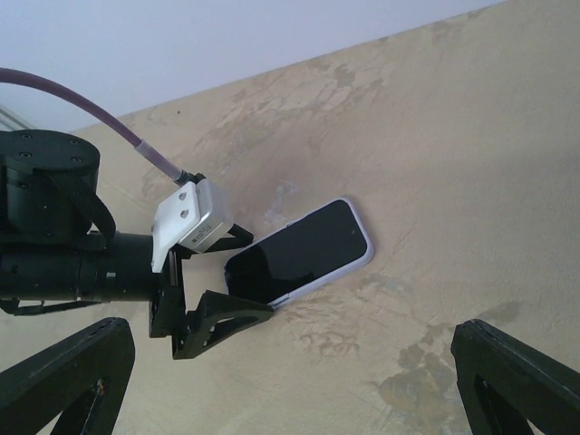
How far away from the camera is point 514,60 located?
34.7 centimetres

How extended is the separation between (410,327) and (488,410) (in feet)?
0.66

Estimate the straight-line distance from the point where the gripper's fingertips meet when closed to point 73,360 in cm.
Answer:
5.1

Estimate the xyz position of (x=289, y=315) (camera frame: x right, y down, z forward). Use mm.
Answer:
(-1, 92, 325)

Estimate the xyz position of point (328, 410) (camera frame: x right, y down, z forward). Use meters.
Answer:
(0.029, 0.149, 0.268)

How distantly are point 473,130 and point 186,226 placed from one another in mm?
272

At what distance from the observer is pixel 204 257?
0.41m

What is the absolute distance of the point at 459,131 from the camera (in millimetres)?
336

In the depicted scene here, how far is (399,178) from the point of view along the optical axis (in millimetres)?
342

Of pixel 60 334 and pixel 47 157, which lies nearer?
pixel 47 157

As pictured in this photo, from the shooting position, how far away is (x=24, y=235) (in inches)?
8.96

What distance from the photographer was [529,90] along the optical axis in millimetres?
323

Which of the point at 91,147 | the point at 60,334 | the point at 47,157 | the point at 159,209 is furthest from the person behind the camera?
the point at 60,334

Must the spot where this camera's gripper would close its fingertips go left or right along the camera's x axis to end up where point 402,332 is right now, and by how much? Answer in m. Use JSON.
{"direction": "right", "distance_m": 0.086}

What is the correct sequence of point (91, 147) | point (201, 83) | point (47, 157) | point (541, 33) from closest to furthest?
1. point (47, 157)
2. point (91, 147)
3. point (541, 33)
4. point (201, 83)

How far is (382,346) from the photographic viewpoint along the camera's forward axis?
0.897 ft

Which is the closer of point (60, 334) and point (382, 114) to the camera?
point (382, 114)

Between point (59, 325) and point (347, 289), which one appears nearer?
point (347, 289)

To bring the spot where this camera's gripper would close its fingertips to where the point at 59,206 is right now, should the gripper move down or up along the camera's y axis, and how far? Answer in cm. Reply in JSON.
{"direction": "up", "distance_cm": 3.9}

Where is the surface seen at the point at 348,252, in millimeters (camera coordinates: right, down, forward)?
(52, 33, 315)

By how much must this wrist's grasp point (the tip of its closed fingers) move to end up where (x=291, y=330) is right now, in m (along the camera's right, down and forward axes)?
(0.000, 0.069, 0.221)

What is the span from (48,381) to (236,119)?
498 mm

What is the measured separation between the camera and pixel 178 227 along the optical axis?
259 millimetres

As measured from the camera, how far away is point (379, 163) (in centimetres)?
36.3

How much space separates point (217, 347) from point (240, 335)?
2.7 cm

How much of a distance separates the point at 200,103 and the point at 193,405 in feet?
1.53

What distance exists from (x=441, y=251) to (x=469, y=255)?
0.069 ft
